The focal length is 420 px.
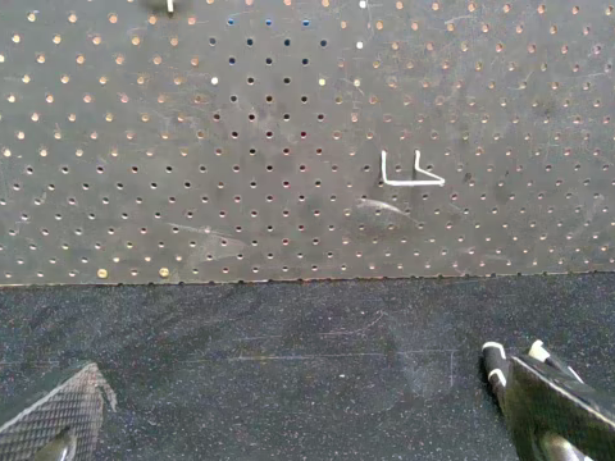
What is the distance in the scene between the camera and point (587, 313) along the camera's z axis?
0.353m

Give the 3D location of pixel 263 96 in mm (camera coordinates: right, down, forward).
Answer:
(-32, -98, 302)

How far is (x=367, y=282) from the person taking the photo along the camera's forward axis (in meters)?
0.376

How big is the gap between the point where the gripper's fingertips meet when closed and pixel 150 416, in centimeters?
19.3

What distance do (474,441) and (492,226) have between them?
190 mm

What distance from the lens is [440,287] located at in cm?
37.4

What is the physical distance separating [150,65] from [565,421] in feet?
0.982

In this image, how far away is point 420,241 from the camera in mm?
370

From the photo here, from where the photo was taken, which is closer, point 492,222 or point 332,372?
point 332,372

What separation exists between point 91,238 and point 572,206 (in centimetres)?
41.1

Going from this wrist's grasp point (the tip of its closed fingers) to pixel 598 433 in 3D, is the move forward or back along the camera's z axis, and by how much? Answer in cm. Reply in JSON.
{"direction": "back", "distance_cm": 2.7}

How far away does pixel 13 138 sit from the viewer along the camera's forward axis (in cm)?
29.3

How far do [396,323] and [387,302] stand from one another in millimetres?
24

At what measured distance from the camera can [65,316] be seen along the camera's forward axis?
12.50 inches

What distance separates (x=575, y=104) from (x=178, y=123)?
30.7 centimetres

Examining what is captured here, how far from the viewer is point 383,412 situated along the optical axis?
0.260 metres

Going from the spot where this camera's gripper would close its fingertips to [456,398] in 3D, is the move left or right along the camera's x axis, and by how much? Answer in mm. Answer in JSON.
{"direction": "right", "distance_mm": 100}

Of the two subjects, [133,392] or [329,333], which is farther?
[329,333]

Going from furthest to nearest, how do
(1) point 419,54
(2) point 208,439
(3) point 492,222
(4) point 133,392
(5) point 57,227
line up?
(3) point 492,222
(5) point 57,227
(1) point 419,54
(4) point 133,392
(2) point 208,439

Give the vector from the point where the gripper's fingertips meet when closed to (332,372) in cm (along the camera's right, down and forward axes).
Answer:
(2.0, 6.1, 18.9)

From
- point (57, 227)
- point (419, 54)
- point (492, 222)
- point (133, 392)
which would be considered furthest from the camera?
point (492, 222)

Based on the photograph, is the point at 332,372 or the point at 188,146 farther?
the point at 188,146

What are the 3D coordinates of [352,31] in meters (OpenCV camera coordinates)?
(0.031, -0.139, 0.289)

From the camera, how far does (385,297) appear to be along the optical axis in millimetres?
359

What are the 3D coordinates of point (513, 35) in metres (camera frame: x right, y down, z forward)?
(0.148, -0.141, 0.303)

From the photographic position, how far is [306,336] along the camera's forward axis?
314 millimetres

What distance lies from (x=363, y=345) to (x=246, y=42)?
0.759 feet
